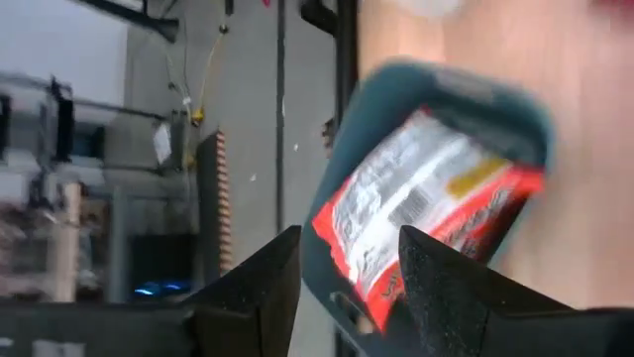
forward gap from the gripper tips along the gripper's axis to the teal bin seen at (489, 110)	12 centimeters
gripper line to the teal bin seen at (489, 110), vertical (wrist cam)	up: 3 centimeters
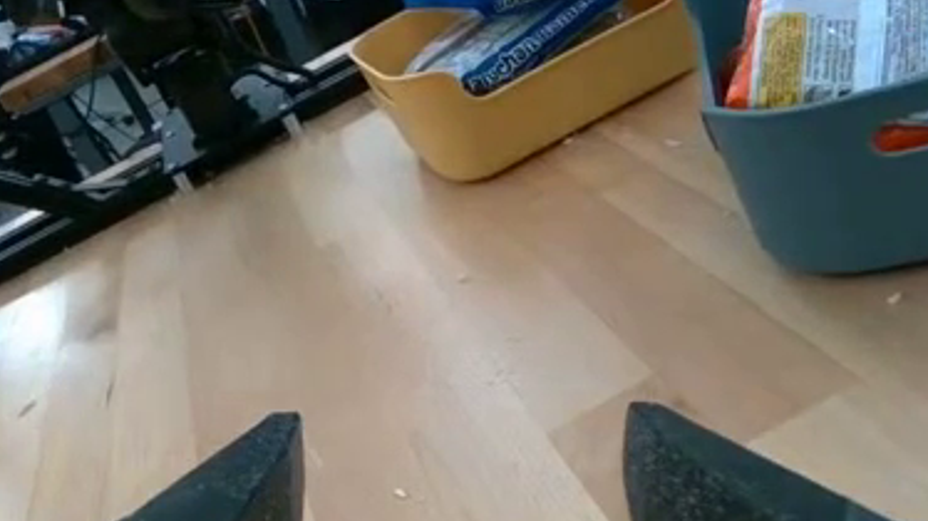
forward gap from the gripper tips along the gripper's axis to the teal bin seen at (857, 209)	17 centimeters
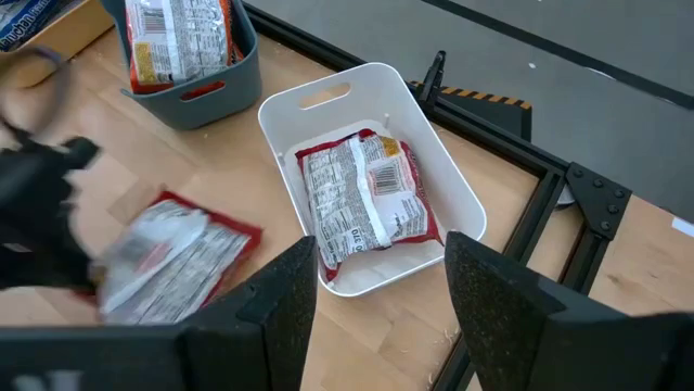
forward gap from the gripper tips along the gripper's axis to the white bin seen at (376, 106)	30 centimeters
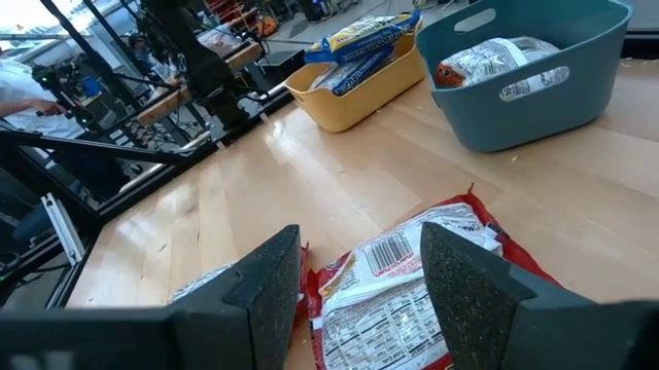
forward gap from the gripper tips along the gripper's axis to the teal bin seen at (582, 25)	24 centimeters
